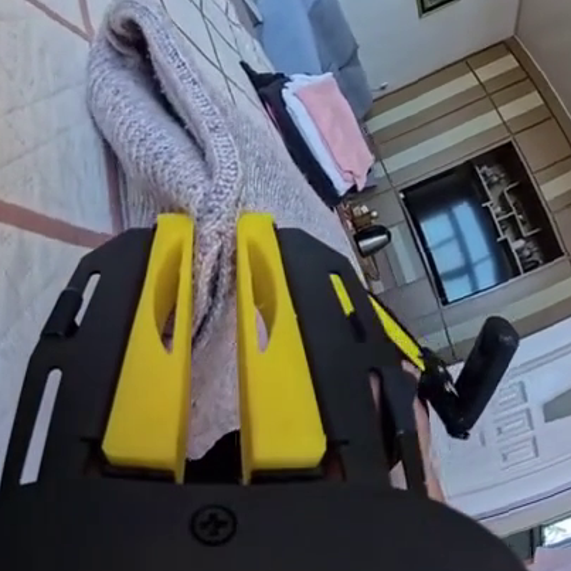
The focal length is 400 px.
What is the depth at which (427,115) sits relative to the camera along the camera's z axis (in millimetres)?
4175

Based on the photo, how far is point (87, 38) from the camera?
278 mm

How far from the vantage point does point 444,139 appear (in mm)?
4127

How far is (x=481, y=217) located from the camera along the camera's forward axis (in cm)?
405.1

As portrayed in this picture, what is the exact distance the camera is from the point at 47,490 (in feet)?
0.16

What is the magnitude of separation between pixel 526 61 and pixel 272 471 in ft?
17.41

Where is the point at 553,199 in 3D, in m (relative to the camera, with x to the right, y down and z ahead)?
(2.886, -0.774, 3.722)

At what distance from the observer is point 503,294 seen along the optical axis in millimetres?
3893

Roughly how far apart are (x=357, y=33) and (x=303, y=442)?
12.729ft

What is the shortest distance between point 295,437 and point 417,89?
497.0cm

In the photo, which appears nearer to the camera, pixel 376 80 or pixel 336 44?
pixel 336 44

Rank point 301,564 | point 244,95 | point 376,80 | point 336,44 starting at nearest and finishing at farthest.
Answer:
point 301,564 < point 244,95 < point 336,44 < point 376,80

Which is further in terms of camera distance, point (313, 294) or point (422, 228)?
point (422, 228)

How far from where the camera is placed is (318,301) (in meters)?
0.10

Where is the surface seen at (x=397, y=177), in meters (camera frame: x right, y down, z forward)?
(1.273, -1.146, 4.283)

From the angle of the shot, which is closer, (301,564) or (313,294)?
(301,564)

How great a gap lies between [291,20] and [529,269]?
11.102 feet

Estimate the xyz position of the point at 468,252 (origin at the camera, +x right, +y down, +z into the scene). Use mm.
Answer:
(1960, -288, 4086)

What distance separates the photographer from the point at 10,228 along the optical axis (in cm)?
16.8

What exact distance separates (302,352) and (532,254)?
4605 mm

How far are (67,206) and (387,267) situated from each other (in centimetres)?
425.1

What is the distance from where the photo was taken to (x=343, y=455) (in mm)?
69

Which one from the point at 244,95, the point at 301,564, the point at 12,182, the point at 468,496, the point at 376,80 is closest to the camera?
the point at 301,564
